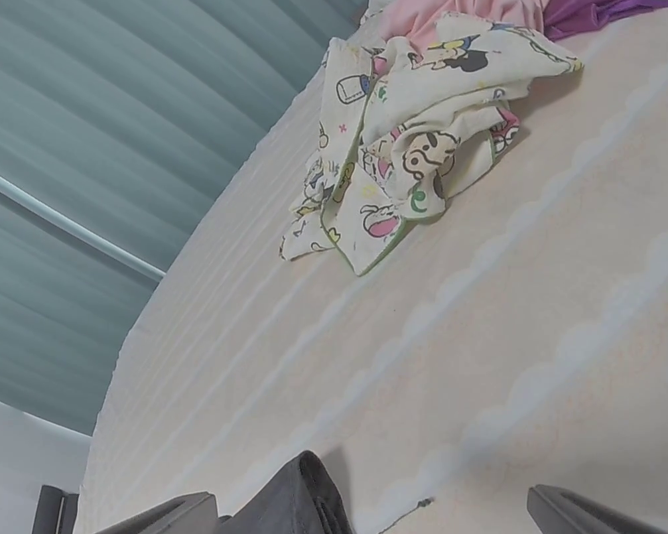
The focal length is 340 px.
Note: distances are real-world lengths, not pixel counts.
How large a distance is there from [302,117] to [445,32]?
62.4cm

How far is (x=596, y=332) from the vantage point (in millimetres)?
120

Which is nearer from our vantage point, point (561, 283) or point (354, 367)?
point (561, 283)

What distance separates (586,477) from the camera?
0.092 meters

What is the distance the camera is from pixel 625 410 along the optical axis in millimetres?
95

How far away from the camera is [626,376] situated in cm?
10.1

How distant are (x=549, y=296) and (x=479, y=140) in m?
0.127

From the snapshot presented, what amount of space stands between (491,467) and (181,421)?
0.416m

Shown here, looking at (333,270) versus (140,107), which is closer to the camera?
(333,270)

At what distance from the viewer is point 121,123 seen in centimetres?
129.3

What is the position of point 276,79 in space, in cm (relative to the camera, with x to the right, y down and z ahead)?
(-24.1, -77.9, 136.2)

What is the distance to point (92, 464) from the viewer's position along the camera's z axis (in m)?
0.867

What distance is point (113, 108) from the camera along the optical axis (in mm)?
1254

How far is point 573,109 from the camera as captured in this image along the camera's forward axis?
19.6cm

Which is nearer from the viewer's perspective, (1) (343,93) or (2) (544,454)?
(2) (544,454)

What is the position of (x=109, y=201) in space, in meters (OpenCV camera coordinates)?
(-1.011, -0.323, 1.425)

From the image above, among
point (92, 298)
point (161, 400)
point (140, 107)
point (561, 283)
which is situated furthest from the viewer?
point (92, 298)

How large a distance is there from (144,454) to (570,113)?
686mm

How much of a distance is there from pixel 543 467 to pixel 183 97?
1596mm

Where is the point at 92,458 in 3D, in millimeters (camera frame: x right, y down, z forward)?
(-832, 601, 912)

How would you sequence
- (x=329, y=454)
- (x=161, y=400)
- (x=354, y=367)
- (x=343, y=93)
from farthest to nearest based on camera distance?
(x=161, y=400), (x=343, y=93), (x=354, y=367), (x=329, y=454)

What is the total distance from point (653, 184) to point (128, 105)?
164.0 centimetres
